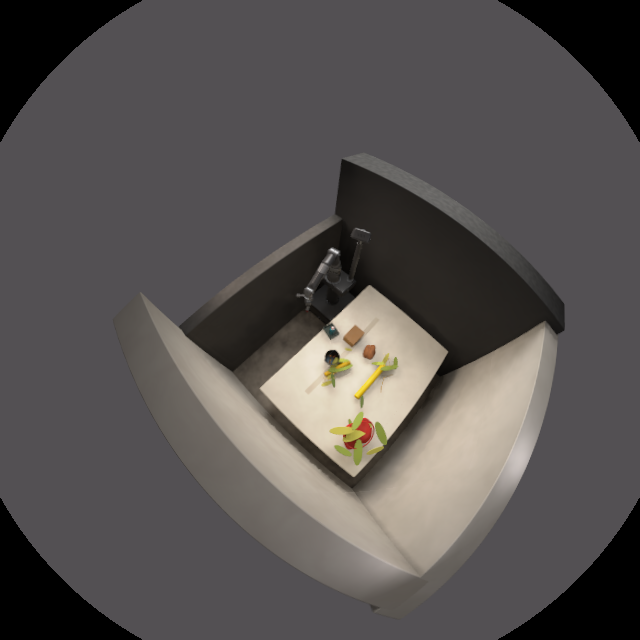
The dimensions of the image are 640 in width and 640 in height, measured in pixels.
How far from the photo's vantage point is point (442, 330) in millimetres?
2247

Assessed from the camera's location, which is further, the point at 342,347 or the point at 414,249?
the point at 342,347

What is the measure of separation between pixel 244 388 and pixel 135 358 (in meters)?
1.744

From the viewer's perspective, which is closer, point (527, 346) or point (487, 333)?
point (527, 346)

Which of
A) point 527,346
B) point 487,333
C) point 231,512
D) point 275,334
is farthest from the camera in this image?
point 275,334

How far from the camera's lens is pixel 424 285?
6.735 feet

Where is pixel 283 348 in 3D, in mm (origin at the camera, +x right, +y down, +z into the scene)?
(-493, 385, 2933)

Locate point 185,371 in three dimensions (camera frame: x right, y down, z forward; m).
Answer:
(-0.669, 0.256, 0.936)

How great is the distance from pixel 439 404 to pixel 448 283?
4.514 feet

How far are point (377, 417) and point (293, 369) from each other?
933 mm

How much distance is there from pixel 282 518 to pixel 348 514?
2.053ft

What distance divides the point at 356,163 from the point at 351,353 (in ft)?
6.026

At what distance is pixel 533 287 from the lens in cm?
113.6

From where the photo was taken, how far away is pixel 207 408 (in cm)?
82.7

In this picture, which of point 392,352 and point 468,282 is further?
point 392,352

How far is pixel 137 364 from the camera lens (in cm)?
86.3

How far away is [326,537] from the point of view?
0.593m

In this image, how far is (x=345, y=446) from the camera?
1650mm

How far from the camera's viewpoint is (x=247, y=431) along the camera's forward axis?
3.533 ft

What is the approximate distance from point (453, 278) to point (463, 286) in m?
0.119

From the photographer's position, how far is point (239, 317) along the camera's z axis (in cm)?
205.5

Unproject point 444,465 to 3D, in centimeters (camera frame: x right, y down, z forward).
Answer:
(92.5, 108.1, 120.4)

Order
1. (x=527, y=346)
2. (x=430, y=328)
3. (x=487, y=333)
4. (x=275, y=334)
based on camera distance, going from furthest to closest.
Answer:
(x=275, y=334) → (x=430, y=328) → (x=487, y=333) → (x=527, y=346)
